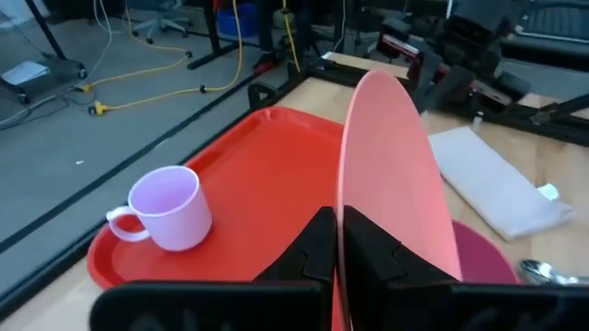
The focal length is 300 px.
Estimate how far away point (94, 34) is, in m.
3.389
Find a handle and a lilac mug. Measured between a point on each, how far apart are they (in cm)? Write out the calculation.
Handle: pixel (133, 237), depth ≈ 40.2 cm
Lilac mug: pixel (167, 201), depth ≈ 40.8 cm
Gap across the image ≈ 6.4 cm
Depth gap = 40.8 - 40.2 = 0.6 cm
Distance = √(gap across the image² + depth gap²) = √(6.4² + 0.6²) = 6.4 cm
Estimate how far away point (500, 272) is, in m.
0.316
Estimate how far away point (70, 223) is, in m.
1.480
